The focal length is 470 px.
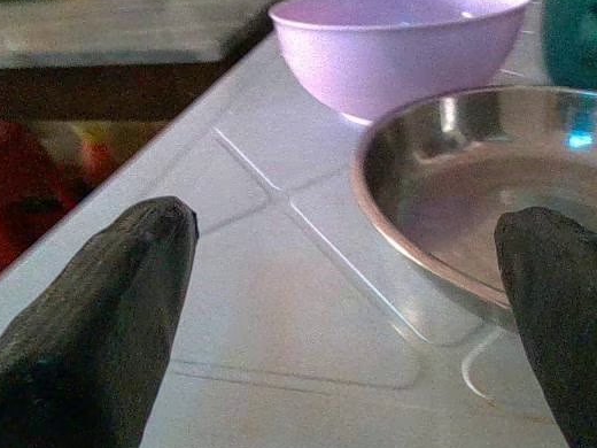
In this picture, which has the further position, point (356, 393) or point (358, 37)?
point (358, 37)

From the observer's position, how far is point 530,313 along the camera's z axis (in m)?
0.086

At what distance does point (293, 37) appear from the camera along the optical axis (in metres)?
0.244

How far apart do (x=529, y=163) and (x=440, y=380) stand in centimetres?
13.5

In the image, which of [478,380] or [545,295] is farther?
[478,380]

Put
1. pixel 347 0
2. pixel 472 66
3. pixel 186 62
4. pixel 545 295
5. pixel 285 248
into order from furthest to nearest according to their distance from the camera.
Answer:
1. pixel 186 62
2. pixel 347 0
3. pixel 472 66
4. pixel 285 248
5. pixel 545 295

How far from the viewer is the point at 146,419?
79 millimetres

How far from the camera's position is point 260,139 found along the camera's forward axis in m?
0.294

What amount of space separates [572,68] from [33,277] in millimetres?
323

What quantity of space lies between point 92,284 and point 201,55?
0.480 metres

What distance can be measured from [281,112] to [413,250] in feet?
0.681

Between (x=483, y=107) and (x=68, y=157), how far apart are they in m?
1.080

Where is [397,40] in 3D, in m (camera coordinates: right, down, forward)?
(0.050, -0.092, 0.227)

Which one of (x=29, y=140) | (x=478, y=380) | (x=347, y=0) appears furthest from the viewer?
(x=29, y=140)

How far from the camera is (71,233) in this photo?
8.96 inches

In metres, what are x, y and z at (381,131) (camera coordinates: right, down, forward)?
(0.040, -0.044, 0.219)

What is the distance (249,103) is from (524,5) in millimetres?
194

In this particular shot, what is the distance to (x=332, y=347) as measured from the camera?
0.156 metres

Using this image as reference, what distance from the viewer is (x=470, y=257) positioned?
18.9 cm

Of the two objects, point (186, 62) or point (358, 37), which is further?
point (186, 62)

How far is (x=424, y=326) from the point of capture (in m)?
0.159

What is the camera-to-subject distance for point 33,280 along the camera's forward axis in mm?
200

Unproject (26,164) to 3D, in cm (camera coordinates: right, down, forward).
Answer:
(-56.2, -12.4, 99.2)
